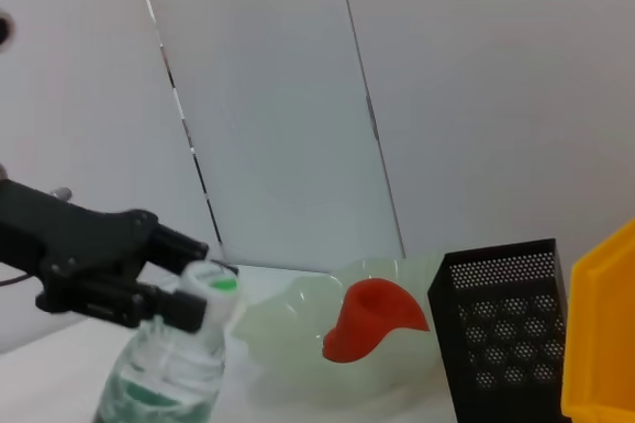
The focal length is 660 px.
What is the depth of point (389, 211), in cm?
72.4
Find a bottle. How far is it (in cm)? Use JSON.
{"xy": [162, 388], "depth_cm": 35.6}
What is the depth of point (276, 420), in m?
0.504
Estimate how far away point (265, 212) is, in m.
0.909
